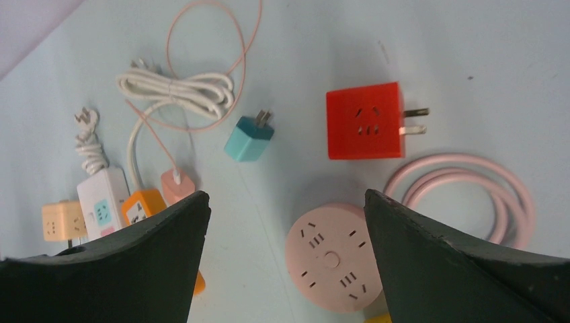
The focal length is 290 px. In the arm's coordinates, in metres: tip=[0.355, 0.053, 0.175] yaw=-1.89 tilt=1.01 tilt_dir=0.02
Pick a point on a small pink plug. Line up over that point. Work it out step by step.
Small pink plug: at (175, 191)
Going straight down, the gripper lands at: (359, 186)
Error right in the picture ≈ -0.207 m
Error up in the picture ≈ -0.010 m
Picture right, in the arm's axes = (cos(yaw), sin(yaw)) = (cos(-1.89), sin(-1.89)) = (-0.314, -0.949)
Picture up, in the arm's axes = (-sin(yaw), cos(yaw)) = (0.949, -0.314)
Move = error right × picture right + error up × picture up = -0.207 × (-0.314, -0.949) + (-0.010) × (0.949, -0.314) = (0.056, 0.200) m
Goal = tip + move = (0.355, 0.053) + (0.056, 0.200) = (0.411, 0.253) m
Length of the move = √(0.056² + 0.200²) = 0.208 m
Lined up already (within 0.02 m)? 0.208 ≥ 0.02, so no
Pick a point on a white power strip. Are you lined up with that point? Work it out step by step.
White power strip: at (103, 190)
Going straight down, the gripper lands at: (359, 186)
Error right in the picture ≈ -0.361 m
Error up in the picture ≈ -0.013 m
Picture right, in the arm's axes = (cos(yaw), sin(yaw)) = (cos(-1.89), sin(-1.89)) = (-0.314, -0.949)
Picture up, in the arm's axes = (-sin(yaw), cos(yaw)) = (0.949, -0.314)
Move = error right × picture right + error up × picture up = -0.361 × (-0.314, -0.949) + (-0.013) × (0.949, -0.314) = (0.101, 0.347) m
Goal = tip + move = (0.355, 0.053) + (0.101, 0.347) = (0.456, 0.400) m
Length of the move = √(0.101² + 0.347²) = 0.361 m
Lined up (within 0.02 m)? 0.361 ≥ 0.02, so no
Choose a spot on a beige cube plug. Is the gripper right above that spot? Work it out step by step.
Beige cube plug: at (62, 214)
Going straight down, the gripper lands at: (359, 186)
Error right in the picture ≈ -0.425 m
Error up in the picture ≈ -0.051 m
Picture right, in the arm's axes = (cos(yaw), sin(yaw)) = (cos(-1.89), sin(-1.89)) = (-0.314, -0.949)
Picture up, in the arm's axes = (-sin(yaw), cos(yaw)) = (0.949, -0.314)
Move = error right × picture right + error up × picture up = -0.425 × (-0.314, -0.949) + (-0.051) × (0.949, -0.314) = (0.085, 0.419) m
Goal = tip + move = (0.355, 0.053) + (0.085, 0.419) = (0.440, 0.472) m
Length of the move = √(0.085² + 0.419²) = 0.428 m
Lined up (within 0.02 m)? 0.428 ≥ 0.02, so no
